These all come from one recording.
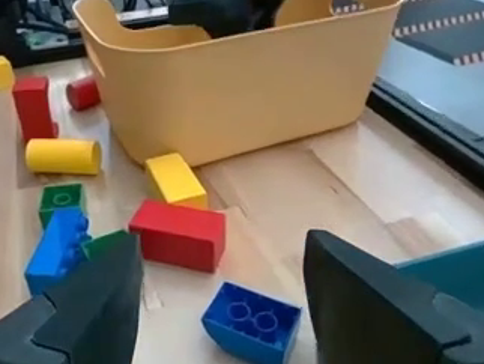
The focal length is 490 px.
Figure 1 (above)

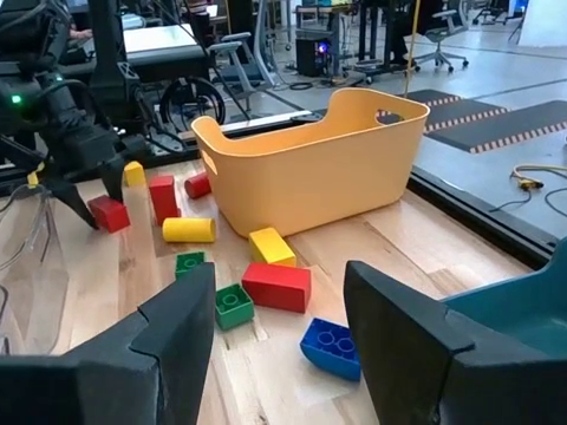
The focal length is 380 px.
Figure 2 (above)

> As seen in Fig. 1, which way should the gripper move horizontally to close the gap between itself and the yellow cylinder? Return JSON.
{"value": "left"}
